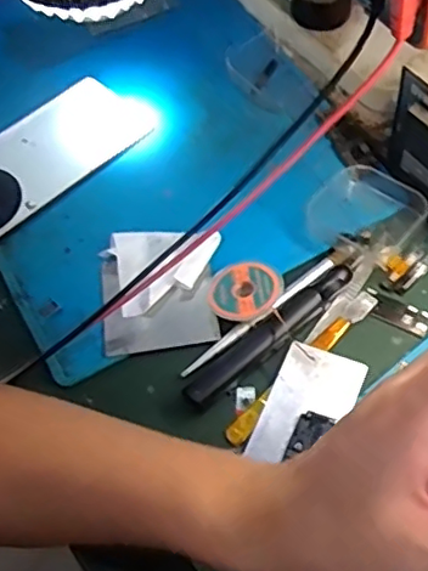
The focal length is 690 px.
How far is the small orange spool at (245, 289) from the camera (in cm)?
40.7
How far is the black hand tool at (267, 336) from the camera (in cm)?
39.6
